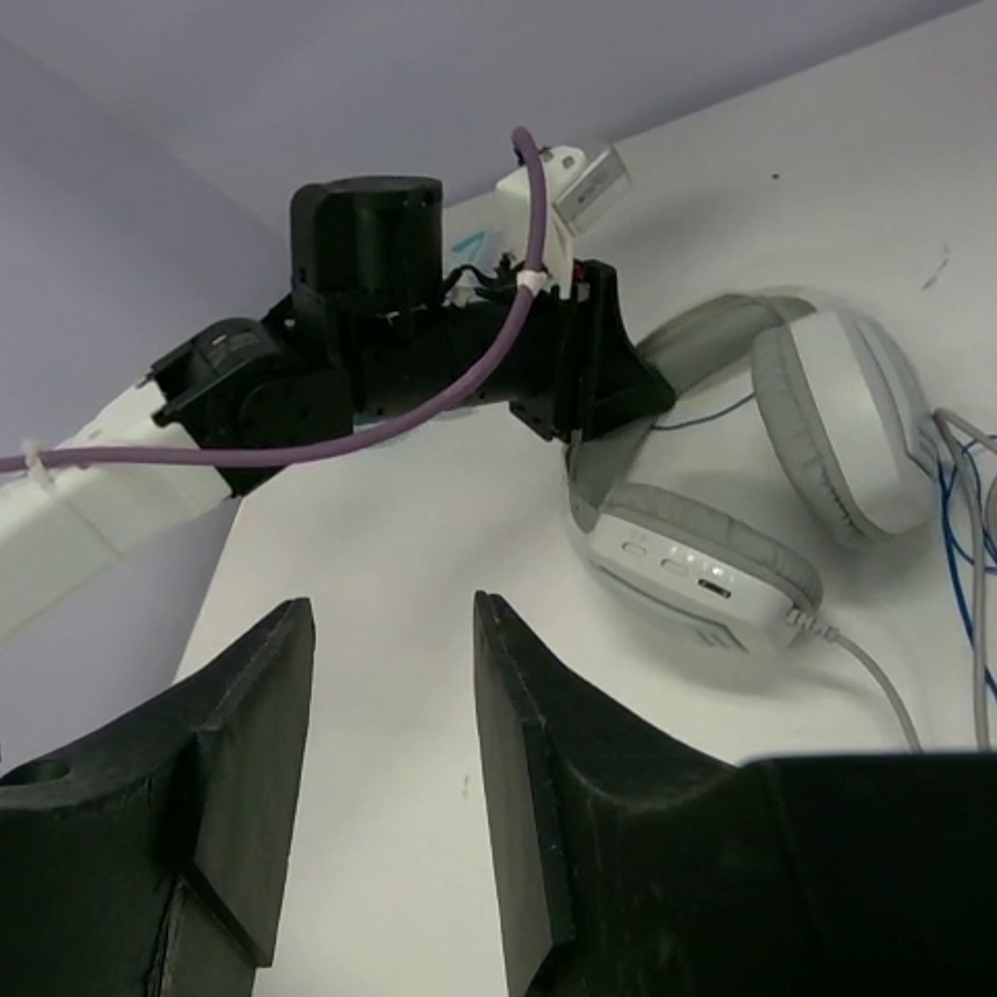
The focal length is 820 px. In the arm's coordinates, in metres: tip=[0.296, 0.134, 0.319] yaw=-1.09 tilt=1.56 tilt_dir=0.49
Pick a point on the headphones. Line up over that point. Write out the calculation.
Headphones: at (798, 476)
Going straight down, the gripper lands at: (948, 899)
Error right in the image ≈ 0.025 m (as if seen from straight overhead; perspective puts the point's pixel left of the landing spot)
Error up in the image ≈ 0.148 m
Image right, in the arm's axes = (cos(yaw), sin(yaw)) = (cos(-1.09), sin(-1.09)) = (0.462, -0.887)
Image up, in the arm's axes = (-sin(yaw), cos(yaw)) = (0.887, 0.462)
Move = error right × image right + error up × image up = 0.025 × (0.462, -0.887) + 0.148 × (0.887, 0.462) = (0.143, 0.046) m
New position = tip + move = (0.296, 0.134) + (0.143, 0.046) = (0.439, 0.180) m
Distance to move = √(0.143² + 0.046²) = 0.150 m
Lined up to begin with (within 0.02 m)? 0.150 ≥ 0.02, so no
